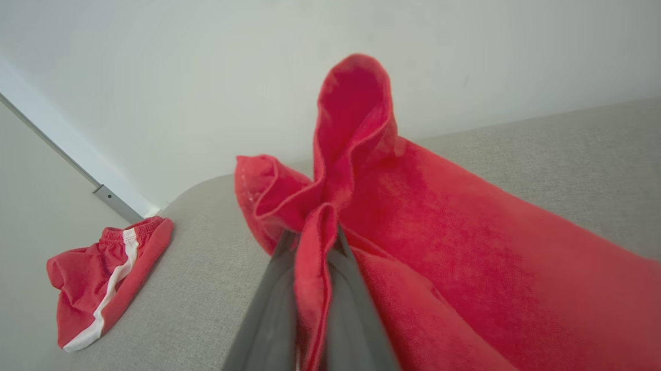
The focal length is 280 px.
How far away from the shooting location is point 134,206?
101.2cm

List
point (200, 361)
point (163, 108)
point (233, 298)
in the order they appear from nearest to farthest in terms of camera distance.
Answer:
point (200, 361), point (233, 298), point (163, 108)

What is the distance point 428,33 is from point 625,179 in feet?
1.031

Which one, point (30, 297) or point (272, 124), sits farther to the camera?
point (30, 297)

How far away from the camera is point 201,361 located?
21.8cm

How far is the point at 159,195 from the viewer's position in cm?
97.4

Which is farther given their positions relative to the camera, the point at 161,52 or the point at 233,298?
the point at 161,52

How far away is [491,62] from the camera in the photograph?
15.92 inches

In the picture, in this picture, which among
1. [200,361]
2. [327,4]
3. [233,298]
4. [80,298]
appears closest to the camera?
[200,361]

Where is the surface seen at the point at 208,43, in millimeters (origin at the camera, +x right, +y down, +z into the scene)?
(-232, -270, 540)

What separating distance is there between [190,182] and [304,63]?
1.843ft

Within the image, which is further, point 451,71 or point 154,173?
point 154,173

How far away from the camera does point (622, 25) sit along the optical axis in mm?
330

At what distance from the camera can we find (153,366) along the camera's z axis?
0.239 m

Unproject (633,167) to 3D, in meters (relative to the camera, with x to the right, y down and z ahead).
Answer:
(0.209, -0.013, 0.189)

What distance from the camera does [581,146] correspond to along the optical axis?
22.6 centimetres

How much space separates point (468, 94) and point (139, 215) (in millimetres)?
1122

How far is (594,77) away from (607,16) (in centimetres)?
7.3

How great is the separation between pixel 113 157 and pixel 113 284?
777 mm

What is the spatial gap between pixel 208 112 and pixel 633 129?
2.255 ft

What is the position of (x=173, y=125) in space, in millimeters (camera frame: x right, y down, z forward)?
(-403, -156, 718)

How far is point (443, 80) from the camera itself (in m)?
0.440

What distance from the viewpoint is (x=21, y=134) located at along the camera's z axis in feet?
2.631
